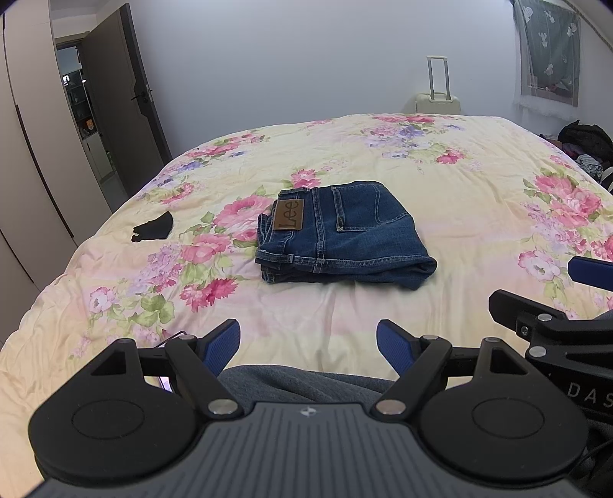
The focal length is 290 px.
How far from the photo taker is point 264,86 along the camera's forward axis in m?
2.053

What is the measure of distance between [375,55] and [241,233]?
6.709 ft

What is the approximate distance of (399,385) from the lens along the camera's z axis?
69 mm

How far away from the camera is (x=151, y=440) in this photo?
43 millimetres

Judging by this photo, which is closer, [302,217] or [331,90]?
[302,217]

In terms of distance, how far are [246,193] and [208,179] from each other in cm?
23.2

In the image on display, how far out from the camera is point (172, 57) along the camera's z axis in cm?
189.6

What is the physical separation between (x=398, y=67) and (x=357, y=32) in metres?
0.429

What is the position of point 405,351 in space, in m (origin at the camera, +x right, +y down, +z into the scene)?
(0.040, 0.039, 0.106)

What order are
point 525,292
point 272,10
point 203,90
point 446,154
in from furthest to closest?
point 203,90
point 272,10
point 446,154
point 525,292

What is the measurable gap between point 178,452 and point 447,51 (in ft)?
8.427

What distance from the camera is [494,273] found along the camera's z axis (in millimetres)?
375

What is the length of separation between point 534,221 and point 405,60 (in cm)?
199.6

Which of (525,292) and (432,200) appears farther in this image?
(432,200)

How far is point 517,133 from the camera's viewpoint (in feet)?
2.735

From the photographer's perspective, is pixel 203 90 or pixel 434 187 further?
pixel 203 90

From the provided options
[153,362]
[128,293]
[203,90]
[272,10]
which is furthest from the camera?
[203,90]

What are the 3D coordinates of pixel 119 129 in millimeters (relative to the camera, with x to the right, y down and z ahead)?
(-1864, -1244, 2185)

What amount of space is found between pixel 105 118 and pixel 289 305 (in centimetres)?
303.1

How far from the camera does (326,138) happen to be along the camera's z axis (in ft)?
3.201

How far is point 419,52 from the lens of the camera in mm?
1700

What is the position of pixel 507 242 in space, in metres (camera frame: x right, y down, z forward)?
(0.354, -0.022, 0.419)

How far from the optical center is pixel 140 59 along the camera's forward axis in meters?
1.697
